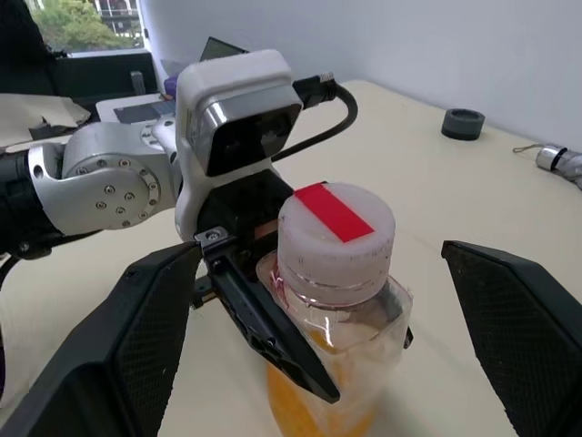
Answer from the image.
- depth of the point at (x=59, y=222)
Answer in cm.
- 21.6 centimeters
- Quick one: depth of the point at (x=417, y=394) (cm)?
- 24.8 centimeters
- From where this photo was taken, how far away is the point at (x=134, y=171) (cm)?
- 21.7 centimeters
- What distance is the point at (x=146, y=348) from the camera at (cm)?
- 6.7 centimeters
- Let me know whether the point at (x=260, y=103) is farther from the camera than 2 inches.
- Yep
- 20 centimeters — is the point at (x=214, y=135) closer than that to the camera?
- Yep
